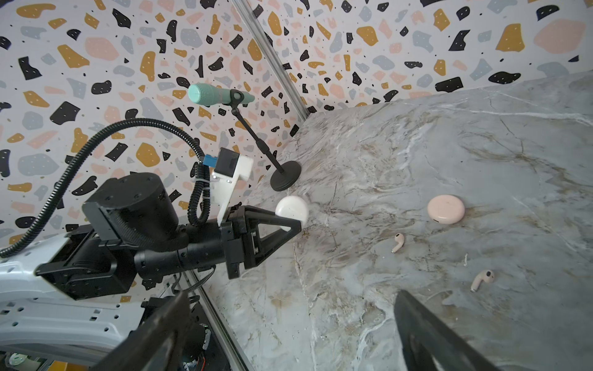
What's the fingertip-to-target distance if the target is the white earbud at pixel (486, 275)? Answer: 0.307 metres.
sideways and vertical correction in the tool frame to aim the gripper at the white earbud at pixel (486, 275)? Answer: 0.251 metres to the right, 0.129 metres down.
